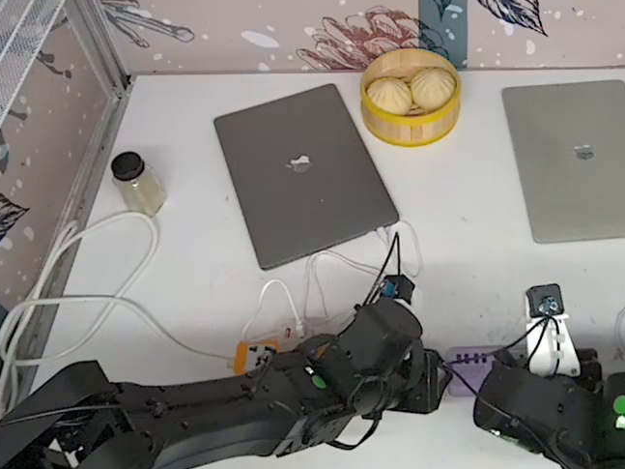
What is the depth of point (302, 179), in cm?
108.7
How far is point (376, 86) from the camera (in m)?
1.13
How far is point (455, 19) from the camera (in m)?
1.21
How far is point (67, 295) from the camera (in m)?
0.96
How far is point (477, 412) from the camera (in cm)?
62.2
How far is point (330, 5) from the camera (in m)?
1.18
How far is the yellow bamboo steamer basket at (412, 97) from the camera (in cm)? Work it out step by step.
True size ≈ 16.3 cm
Opposite edges: (361, 97), (463, 97)
Apparent size = 463 - 361 = 102 px
Focal length ≈ 700 px
Distance = focal length · true size / apparent size = 700 · 16.3 / 102 = 111.9 cm
